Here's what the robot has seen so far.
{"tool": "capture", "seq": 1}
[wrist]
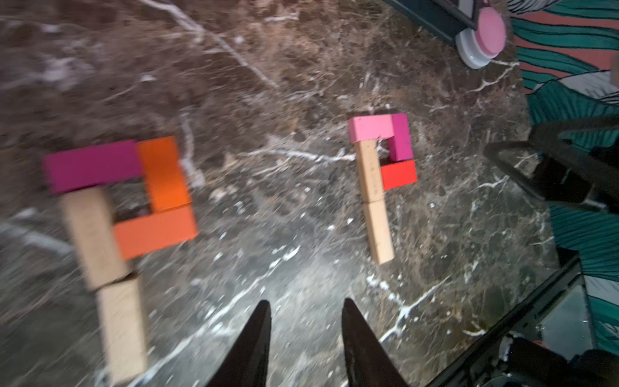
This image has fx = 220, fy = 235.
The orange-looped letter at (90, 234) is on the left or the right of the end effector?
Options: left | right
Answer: left
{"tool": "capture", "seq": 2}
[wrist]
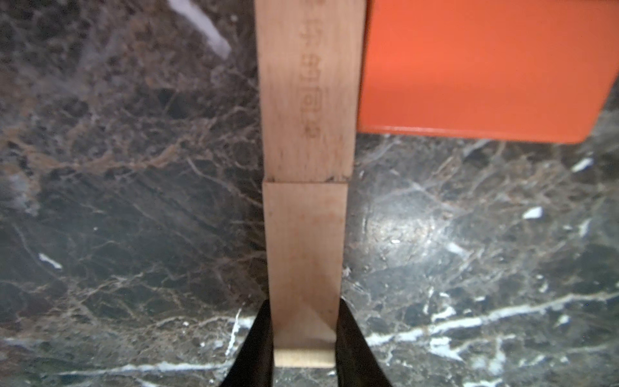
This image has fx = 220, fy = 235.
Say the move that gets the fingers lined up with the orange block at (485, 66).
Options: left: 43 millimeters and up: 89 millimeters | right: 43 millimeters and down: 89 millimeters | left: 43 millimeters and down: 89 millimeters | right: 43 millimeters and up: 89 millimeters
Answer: right: 43 millimeters and up: 89 millimeters
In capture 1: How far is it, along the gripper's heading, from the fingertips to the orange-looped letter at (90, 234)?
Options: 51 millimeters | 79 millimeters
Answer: 79 millimeters
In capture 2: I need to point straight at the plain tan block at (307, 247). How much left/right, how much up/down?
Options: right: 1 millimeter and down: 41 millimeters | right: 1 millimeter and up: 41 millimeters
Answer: right: 1 millimeter and up: 41 millimeters
